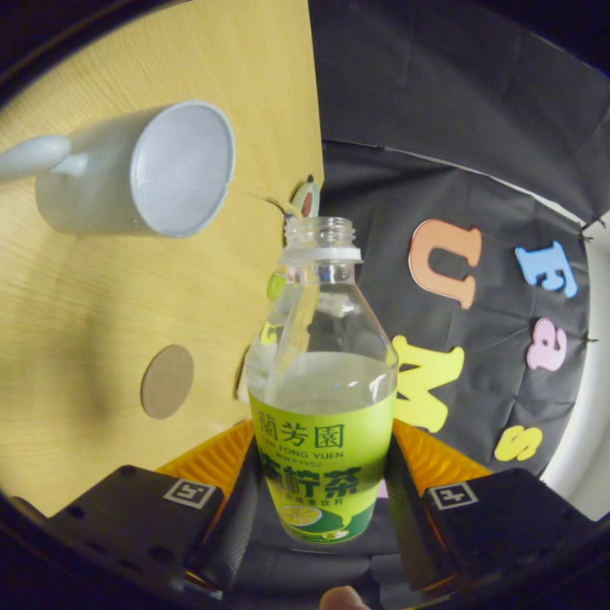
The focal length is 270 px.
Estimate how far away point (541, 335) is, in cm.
83.9
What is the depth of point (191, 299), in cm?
34.6
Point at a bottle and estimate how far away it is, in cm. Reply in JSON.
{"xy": [322, 367], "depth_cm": 8.8}
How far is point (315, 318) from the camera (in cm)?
9.5
